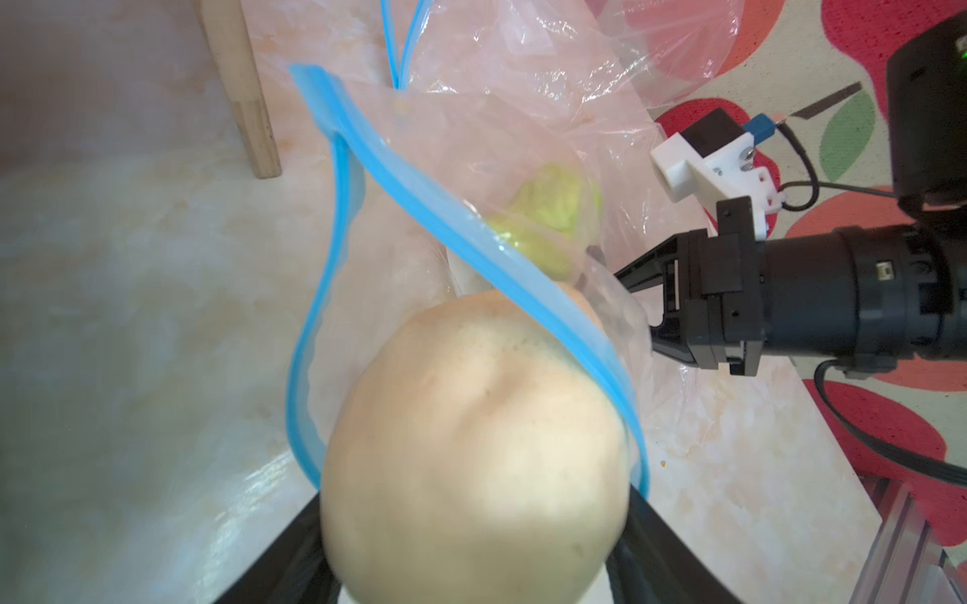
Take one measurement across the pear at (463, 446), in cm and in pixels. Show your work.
Physical size ≈ 6.5 cm
Edge pixels: (328, 446), (627, 446)
Apparent size = 627 − 328 = 299 px
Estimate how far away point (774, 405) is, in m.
0.315
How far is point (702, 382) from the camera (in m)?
0.290
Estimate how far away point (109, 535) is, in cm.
14.2
